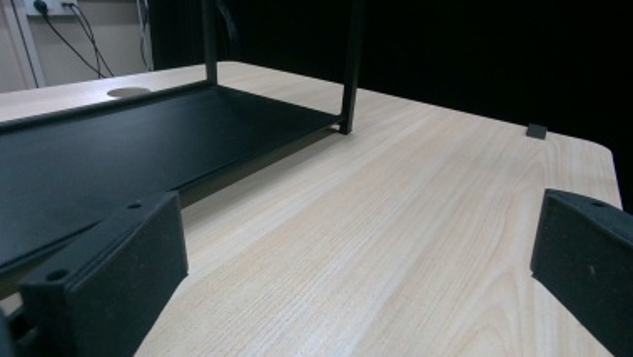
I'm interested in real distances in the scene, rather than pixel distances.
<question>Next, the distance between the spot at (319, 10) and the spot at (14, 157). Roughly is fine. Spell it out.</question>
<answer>ninety-three centimetres</answer>
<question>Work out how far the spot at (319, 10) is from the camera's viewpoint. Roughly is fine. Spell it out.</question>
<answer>one hundred four centimetres</answer>
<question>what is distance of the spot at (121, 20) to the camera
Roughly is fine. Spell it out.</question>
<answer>one hundred fifty-six centimetres</answer>
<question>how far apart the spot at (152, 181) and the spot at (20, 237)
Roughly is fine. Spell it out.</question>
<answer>eight centimetres</answer>
